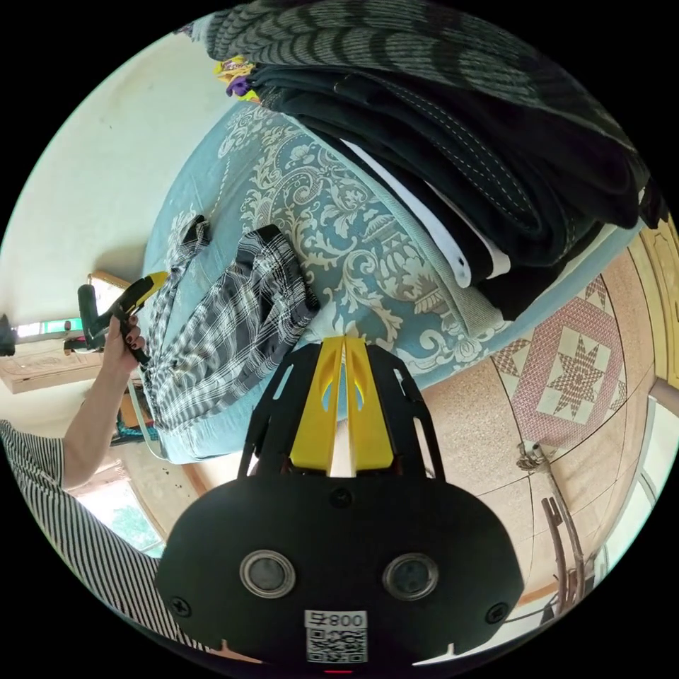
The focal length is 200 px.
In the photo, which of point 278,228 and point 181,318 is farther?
point 181,318

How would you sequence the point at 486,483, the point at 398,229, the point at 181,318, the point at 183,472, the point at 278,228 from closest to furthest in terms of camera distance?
the point at 398,229 → the point at 278,228 → the point at 181,318 → the point at 486,483 → the point at 183,472

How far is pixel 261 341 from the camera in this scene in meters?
0.24

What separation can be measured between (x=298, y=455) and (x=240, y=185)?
42.9 centimetres

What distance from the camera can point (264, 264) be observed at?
226mm

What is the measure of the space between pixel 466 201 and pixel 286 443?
13.0 cm

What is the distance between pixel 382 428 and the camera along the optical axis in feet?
0.23

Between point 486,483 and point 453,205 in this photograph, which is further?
point 486,483

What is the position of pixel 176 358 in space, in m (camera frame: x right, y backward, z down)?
(-0.457, -0.433, 0.034)

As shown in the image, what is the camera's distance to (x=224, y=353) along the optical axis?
30.7cm

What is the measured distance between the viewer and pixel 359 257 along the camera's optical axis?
0.615ft

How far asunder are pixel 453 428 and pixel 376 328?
70.7cm

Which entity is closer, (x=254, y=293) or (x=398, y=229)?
(x=398, y=229)

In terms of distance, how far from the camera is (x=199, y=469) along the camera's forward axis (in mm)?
1914

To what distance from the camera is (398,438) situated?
2.56 inches

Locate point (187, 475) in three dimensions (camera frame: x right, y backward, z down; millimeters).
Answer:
(-2137, -1870, 1777)

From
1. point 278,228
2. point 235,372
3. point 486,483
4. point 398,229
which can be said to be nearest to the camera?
point 398,229

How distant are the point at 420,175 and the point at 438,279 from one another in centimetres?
9.1

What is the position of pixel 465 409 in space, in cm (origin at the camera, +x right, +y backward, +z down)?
(46.1, -63.7, 23.8)

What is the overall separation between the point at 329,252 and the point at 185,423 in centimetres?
62.8

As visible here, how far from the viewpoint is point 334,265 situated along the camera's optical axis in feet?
0.66

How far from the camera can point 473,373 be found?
2.020ft

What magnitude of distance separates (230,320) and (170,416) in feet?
2.02
